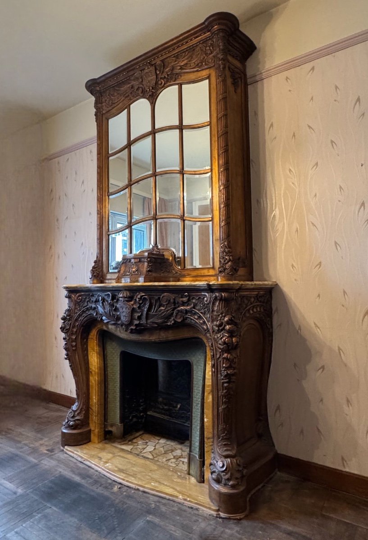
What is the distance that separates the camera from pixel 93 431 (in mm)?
2111

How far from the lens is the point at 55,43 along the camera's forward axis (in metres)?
2.15

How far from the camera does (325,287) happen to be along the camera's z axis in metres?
1.69

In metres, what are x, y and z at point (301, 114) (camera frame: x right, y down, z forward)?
(0.65, -0.87, 1.79)

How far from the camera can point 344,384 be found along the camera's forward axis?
1627mm

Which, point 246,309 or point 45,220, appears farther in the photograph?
point 45,220

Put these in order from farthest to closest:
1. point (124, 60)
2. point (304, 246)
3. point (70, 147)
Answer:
point (70, 147), point (124, 60), point (304, 246)

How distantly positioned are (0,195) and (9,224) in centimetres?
28

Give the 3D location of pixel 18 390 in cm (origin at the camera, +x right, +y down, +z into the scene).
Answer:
(-153, 112, 297)

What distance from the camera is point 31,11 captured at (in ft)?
6.19

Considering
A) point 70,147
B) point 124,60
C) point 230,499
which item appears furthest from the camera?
point 70,147

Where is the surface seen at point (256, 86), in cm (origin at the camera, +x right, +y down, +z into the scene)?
(43, -111, 194)

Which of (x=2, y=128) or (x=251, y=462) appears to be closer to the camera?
(x=251, y=462)

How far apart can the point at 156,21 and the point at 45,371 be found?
291cm

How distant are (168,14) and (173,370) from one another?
7.28 feet

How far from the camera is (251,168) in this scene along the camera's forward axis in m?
1.93

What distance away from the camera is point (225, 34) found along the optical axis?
68.5 inches

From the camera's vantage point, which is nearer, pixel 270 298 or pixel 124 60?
pixel 270 298

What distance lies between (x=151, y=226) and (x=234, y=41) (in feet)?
3.76

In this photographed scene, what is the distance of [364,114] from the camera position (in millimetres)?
1612

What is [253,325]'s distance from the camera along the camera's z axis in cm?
168

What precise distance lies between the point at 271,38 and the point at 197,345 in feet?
6.01

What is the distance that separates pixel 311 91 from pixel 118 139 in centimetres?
125
